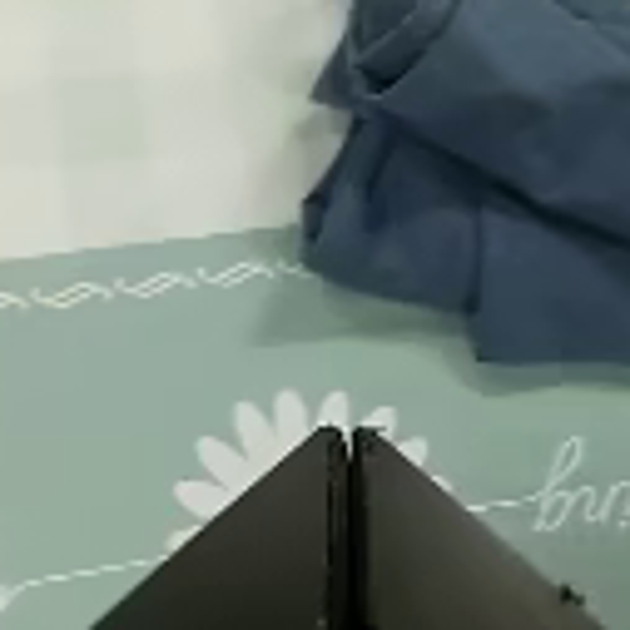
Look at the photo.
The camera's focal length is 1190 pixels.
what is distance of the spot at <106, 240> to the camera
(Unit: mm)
506 mm.

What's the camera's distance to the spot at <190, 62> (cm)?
52.9 cm.

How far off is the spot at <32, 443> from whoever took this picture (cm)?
48.3 cm.

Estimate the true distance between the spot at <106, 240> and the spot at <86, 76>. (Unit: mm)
75 mm.

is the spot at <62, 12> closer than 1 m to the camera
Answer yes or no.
Yes.

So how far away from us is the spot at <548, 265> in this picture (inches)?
20.4 in.

